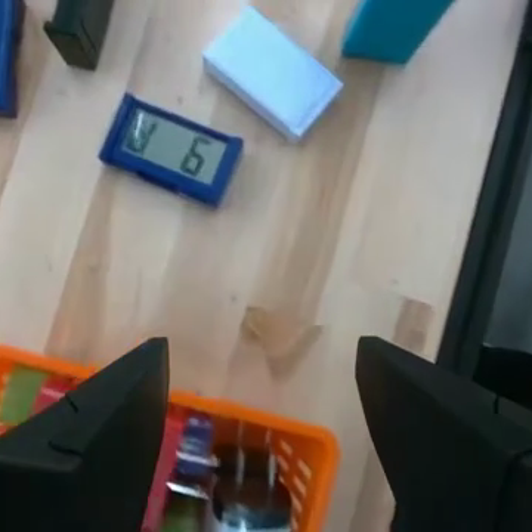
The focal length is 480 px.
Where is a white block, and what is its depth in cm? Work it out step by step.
Pixel: (266, 68)
Opposite edges: (223, 34), (319, 113)
Size in pixels = √((319 - 223)² + (113 - 34)²) = 124 px
Real size ≈ 5.8 cm
Depth = focal length × real size / size in pixels = 480 × 5.8 / 124 = 22.5 cm
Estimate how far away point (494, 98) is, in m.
0.236
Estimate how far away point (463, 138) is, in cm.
23.4
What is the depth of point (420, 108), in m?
0.235
